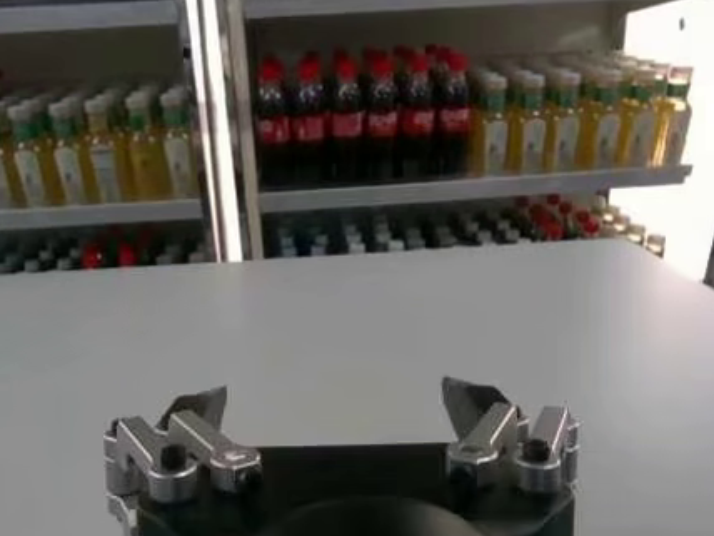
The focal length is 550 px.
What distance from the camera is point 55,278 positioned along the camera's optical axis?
0.552 metres

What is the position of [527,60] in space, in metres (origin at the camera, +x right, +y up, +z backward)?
(0.372, 0.452, -1.240)

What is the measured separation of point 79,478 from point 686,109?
122.5 centimetres

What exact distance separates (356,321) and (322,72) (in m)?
1.025

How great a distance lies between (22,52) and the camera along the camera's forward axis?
1.271 meters

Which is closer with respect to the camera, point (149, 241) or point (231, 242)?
point (231, 242)

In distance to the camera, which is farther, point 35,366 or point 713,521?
point 35,366

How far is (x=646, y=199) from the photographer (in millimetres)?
1457

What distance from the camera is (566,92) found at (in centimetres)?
108.9

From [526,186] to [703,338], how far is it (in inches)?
29.03

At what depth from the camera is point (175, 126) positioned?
1.044 meters

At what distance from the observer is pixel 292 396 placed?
1.201ft

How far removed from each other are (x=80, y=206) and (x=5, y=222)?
0.493 ft

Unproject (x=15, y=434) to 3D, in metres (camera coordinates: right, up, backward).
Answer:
(-0.217, -0.106, -0.334)

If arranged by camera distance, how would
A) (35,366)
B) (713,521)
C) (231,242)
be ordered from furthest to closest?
(231,242)
(35,366)
(713,521)

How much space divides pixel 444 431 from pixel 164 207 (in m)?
0.871

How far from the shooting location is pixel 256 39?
129.8cm

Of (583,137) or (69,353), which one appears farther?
(583,137)

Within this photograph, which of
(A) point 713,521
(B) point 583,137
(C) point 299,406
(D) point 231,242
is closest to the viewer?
(A) point 713,521

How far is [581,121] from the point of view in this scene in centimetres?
112.0

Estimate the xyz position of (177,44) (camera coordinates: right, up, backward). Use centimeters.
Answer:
(-43.3, 53.7, -131.0)

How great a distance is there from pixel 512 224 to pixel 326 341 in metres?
0.972

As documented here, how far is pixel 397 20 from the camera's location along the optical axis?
1323 mm
